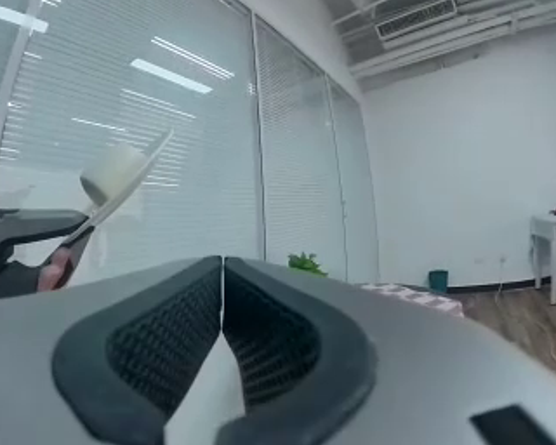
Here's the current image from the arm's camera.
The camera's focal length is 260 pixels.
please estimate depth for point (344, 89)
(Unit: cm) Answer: It's 251.9 cm away.
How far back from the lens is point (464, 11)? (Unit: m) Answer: Approximately 1.930 m.
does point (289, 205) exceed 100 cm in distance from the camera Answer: Yep.
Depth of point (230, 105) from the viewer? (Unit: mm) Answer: It's 1109 mm away.
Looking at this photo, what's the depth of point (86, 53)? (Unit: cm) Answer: Close to 55.5 cm.
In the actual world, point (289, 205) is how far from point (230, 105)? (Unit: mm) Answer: I'd say 652 mm.
